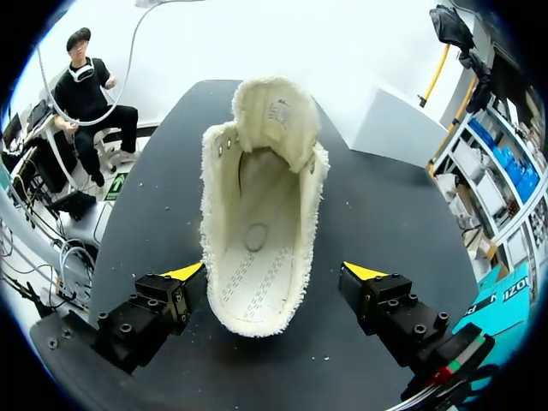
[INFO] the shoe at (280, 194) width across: 3.1 inches
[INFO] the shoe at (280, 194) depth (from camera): 7.9 inches
